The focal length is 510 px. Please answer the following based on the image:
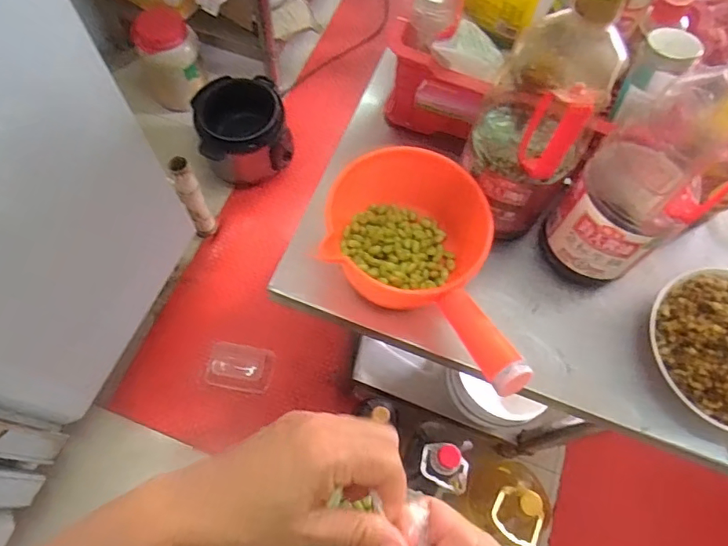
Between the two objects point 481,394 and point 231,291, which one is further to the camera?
point 231,291

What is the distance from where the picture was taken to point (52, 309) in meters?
0.858

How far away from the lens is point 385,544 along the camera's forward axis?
26.0 cm

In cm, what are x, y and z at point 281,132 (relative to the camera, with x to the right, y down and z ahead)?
(-23.5, -39.9, 143.6)

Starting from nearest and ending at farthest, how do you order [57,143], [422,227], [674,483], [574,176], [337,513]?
1. [337,513]
2. [574,176]
3. [422,227]
4. [57,143]
5. [674,483]

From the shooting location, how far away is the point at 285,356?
1375 millimetres

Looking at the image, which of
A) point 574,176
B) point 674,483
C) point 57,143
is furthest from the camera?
point 674,483

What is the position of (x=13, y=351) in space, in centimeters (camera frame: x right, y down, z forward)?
(-56.2, 12.6, 80.4)

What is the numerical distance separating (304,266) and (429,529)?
1.187 ft

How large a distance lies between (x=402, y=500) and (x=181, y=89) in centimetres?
153.1

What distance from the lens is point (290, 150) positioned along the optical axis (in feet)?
4.777

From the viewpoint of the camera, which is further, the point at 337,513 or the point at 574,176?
the point at 574,176

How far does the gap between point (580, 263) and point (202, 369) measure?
3.288 ft

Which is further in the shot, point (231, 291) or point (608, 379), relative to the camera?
point (231, 291)

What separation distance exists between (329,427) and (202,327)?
1196mm

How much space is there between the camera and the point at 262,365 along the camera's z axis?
132.1 centimetres

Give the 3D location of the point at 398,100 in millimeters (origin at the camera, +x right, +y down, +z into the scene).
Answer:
(45, -223, 660)

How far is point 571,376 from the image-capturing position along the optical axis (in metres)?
0.559

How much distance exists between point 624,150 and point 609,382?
254mm

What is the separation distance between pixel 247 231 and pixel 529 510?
1.011 metres

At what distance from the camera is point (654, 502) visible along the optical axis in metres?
1.341

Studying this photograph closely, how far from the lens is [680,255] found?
2.088 ft

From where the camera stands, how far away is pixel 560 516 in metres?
1.424
